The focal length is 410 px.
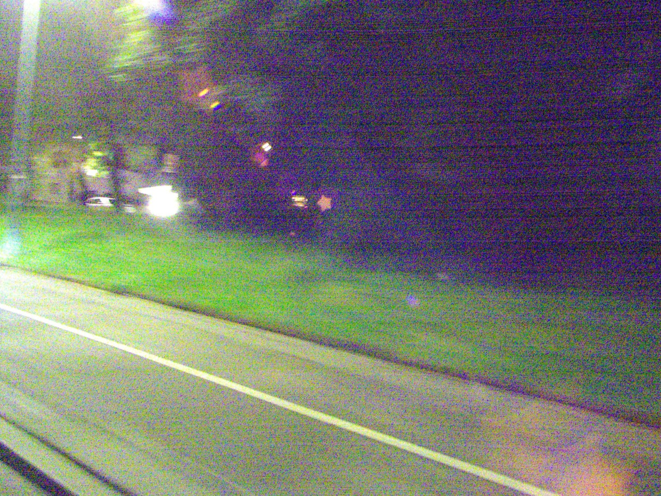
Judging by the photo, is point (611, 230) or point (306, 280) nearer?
point (306, 280)

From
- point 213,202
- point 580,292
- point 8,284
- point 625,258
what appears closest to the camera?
point 580,292

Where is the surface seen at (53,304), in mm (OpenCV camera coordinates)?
(-4360, 862, 6628)

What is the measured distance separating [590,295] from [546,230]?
679cm

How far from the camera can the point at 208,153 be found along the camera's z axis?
1422 cm

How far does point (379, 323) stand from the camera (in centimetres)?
552

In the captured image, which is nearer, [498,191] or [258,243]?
[498,191]

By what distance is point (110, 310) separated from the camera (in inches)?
257

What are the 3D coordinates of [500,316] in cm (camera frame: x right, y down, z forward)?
(246, 95, 575)

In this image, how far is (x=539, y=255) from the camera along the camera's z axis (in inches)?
538

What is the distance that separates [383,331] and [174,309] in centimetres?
361

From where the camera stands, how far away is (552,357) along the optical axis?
466 cm

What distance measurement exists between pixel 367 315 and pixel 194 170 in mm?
10342

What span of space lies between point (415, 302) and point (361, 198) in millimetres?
5571

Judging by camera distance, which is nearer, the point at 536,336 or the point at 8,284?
the point at 536,336

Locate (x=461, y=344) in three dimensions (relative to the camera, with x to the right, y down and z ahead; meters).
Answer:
(1.69, 1.20, 5.17)

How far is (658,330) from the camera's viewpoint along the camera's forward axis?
16.4 ft

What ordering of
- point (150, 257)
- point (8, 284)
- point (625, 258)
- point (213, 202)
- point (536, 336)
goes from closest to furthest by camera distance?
point (536, 336)
point (8, 284)
point (150, 257)
point (625, 258)
point (213, 202)

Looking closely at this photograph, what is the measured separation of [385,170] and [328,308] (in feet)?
20.0

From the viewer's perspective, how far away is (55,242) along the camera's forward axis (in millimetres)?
10794

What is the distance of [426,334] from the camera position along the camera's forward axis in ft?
17.9

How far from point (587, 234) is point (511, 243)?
9.62 feet

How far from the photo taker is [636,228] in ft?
40.4
